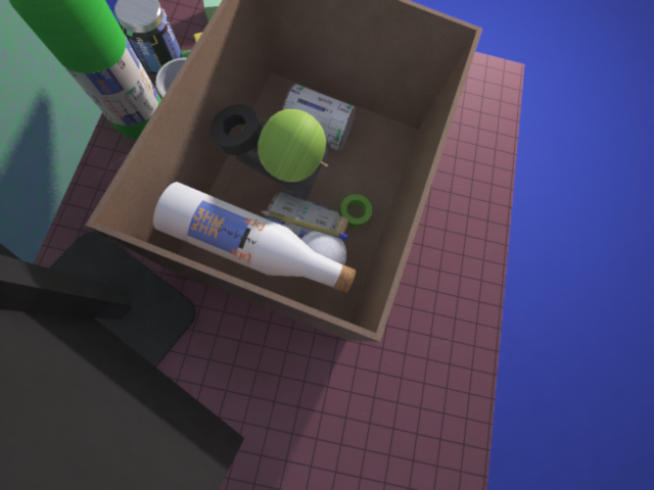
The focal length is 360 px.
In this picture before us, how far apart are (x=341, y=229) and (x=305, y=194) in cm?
7.1

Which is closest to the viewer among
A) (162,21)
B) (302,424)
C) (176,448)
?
(176,448)

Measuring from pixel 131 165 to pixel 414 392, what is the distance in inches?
18.96

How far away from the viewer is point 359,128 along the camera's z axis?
639mm

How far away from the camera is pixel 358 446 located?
513mm

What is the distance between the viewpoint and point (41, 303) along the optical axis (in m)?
0.35

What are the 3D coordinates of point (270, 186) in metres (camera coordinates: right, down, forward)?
(-0.095, -0.098, 0.597)

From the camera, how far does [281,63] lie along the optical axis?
62.1 centimetres

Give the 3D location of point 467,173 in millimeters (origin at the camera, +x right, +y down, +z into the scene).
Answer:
(252, -129, 641)

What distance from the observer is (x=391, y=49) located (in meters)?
0.51

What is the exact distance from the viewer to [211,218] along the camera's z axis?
0.39 metres

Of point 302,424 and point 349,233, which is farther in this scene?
point 349,233

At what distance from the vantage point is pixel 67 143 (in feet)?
2.96

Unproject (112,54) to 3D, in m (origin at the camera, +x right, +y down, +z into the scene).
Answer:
(-0.270, -0.240, 0.450)

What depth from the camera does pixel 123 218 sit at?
0.38 meters

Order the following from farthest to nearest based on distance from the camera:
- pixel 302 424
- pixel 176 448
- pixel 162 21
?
1. pixel 162 21
2. pixel 302 424
3. pixel 176 448

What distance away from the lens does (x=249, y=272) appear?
55.8 cm

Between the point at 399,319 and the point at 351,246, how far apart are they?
0.14m

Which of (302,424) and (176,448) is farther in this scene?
(302,424)

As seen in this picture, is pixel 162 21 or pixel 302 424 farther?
pixel 162 21

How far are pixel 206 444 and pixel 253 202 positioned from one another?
1.170ft

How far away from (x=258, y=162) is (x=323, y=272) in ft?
0.60

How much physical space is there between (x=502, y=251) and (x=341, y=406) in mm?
367
